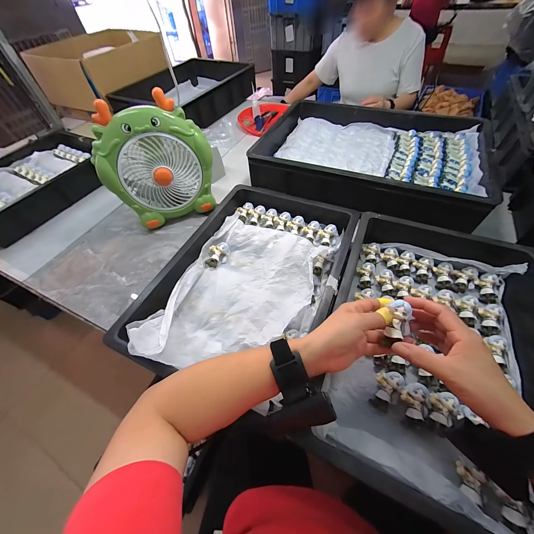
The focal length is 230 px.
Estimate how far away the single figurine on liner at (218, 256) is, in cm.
51.2
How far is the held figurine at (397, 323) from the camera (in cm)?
29.8
